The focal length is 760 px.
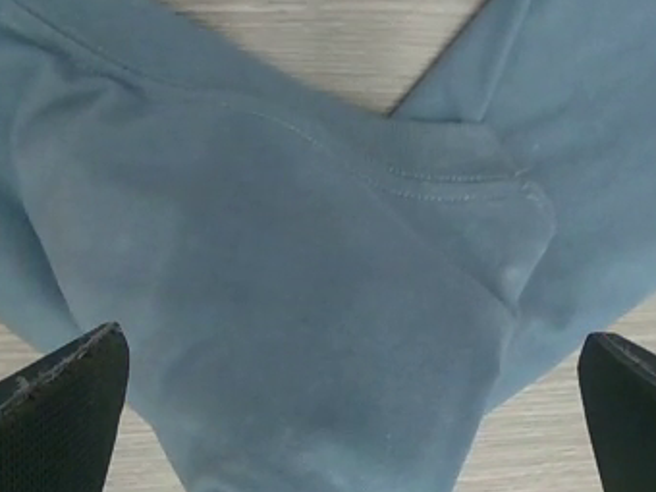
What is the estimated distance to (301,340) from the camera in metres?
0.208

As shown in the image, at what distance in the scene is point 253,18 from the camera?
0.257 meters

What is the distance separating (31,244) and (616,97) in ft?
0.717

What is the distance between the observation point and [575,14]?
27.4 centimetres

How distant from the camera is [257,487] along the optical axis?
0.187 metres

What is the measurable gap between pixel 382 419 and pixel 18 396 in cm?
10.9

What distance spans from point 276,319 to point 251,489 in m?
0.047

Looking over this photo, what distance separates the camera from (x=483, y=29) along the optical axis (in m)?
0.270

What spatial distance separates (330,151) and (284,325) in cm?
7.4

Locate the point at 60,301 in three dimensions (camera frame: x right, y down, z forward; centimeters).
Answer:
(-9.2, 1.9, 26.7)

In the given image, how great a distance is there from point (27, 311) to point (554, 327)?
0.195 meters

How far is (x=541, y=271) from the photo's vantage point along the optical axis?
11.65 inches

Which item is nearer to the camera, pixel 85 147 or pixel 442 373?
pixel 442 373

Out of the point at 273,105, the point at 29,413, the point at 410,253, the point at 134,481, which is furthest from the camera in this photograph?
the point at 134,481

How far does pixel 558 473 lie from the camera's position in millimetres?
322

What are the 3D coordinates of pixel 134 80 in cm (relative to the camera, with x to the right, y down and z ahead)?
(-6.3, -5.5, 25.4)

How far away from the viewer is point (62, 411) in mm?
118

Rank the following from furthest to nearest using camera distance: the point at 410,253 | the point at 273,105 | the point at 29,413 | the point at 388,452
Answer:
the point at 273,105
the point at 410,253
the point at 388,452
the point at 29,413

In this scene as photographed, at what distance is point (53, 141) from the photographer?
0.830 ft

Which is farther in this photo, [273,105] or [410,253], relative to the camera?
[273,105]

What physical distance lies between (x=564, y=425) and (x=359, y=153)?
14.9 cm

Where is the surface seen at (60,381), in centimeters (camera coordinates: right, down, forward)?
(-4.0, 2.0, 11.7)
